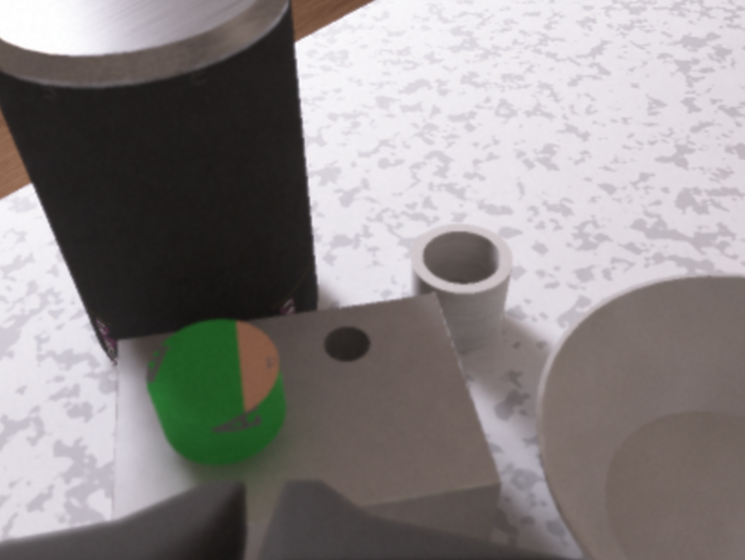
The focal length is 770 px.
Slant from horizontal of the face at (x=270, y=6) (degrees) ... 46
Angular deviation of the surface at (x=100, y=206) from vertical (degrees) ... 0
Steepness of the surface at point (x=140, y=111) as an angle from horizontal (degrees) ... 90
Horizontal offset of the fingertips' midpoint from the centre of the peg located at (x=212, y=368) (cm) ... 5.1
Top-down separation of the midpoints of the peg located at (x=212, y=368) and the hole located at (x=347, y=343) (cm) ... 3.4
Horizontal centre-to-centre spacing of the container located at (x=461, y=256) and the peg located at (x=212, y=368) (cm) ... 9.2
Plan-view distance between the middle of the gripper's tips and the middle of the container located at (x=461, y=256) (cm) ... 12.5
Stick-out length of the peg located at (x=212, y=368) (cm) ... 1.5
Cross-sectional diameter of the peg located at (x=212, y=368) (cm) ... 2.8
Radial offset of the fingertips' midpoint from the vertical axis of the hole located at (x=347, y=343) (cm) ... 6.8
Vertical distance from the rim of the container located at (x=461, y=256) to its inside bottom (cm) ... 2.0
